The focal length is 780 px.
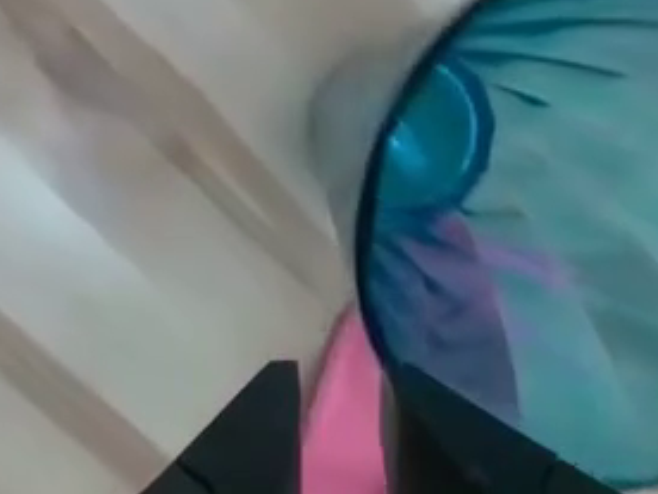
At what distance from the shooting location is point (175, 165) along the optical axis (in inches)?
10.41

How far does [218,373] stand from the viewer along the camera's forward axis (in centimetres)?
28.4

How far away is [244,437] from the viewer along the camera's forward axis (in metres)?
0.08

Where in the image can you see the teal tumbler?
(647, 194)

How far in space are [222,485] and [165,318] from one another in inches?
8.42

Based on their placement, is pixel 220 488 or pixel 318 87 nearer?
pixel 220 488

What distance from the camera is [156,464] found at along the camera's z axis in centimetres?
28.9

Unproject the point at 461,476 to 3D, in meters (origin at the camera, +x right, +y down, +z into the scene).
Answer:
(0.013, 0.023, 0.077)

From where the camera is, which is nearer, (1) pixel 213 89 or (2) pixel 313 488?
(1) pixel 213 89

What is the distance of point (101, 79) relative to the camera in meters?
0.25

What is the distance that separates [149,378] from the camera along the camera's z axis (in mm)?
280

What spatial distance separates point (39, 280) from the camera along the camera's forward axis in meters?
0.27

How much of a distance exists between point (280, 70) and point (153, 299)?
0.09 m

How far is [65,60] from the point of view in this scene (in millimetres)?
251

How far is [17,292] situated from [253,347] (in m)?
0.09

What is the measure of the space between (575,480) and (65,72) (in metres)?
0.22

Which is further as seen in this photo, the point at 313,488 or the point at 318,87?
the point at 313,488

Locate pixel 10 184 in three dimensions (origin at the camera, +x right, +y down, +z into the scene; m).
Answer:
(-0.108, -0.021, 0.257)
